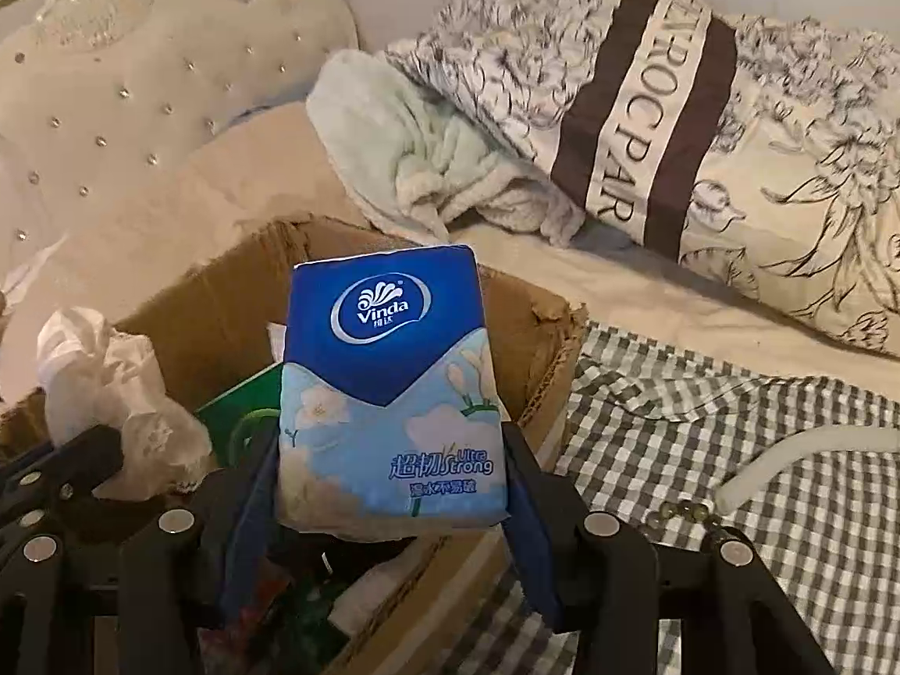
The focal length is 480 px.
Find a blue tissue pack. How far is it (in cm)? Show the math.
Position in the image: (391, 410)
Opposite edges: (281, 400), (496, 388)
Size in pixels = sqrt((496 - 281)^2 + (400 - 388)^2) = 215 px
Real size: about 5.0 cm
Distance from the camera = focal length * real size / size in pixels = 480 * 5.0 / 215 = 11.2 cm
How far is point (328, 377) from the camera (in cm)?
11.1
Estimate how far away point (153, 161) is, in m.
0.997
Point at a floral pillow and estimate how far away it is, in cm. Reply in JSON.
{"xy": [634, 89], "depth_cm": 34.9}
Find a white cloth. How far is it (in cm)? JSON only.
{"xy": [409, 156], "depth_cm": 52.8}
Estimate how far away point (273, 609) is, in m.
0.221
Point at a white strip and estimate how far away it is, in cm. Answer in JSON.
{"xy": [751, 481], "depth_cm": 24.6}
